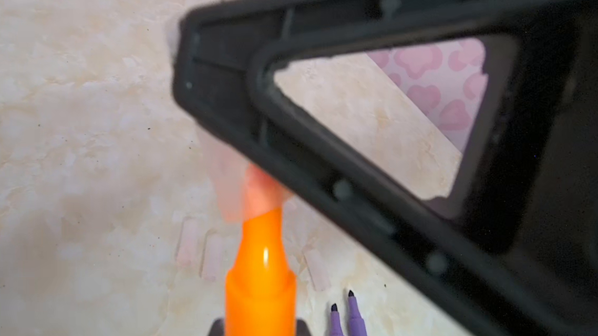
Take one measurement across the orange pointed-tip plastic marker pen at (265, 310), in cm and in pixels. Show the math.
True span: about 1.3 cm
Edges: (226, 310), (295, 310)
Span in the image = 295 - 226 = 69 px
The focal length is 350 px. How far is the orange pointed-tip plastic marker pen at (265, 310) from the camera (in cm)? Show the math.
Distance from the camera = focal length * true span / span in the image = 350 * 1.3 / 69 = 6.6 cm
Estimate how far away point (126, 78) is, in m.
0.40
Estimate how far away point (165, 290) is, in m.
0.28
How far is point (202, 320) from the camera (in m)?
0.28
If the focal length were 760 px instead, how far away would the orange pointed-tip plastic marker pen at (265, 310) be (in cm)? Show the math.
Distance from the camera = focal length * true span / span in the image = 760 * 1.3 / 69 = 14.3 cm
